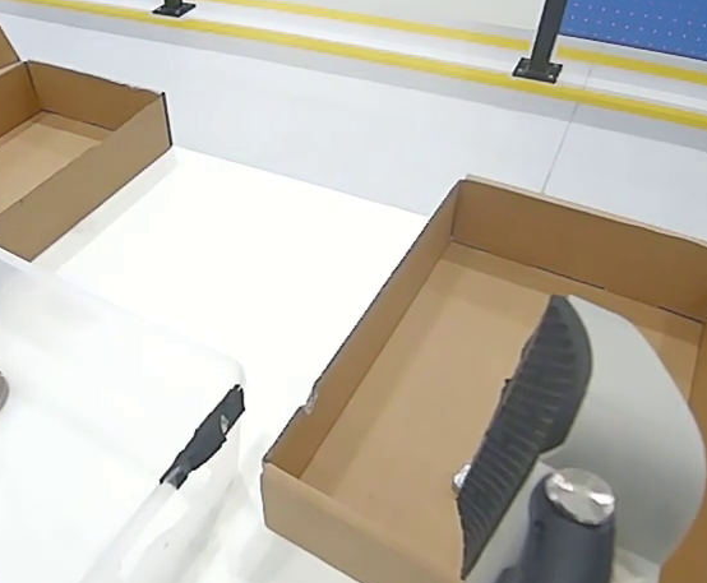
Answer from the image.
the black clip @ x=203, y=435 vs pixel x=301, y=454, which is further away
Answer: Pixel x=301, y=454
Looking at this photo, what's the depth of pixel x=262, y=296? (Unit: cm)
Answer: About 50.9 cm
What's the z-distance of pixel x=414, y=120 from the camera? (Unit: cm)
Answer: About 181.9 cm
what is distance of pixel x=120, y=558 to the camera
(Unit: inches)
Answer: About 11.5 in
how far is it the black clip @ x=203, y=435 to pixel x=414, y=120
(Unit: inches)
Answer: About 64.1 in
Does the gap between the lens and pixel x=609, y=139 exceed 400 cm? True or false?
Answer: False
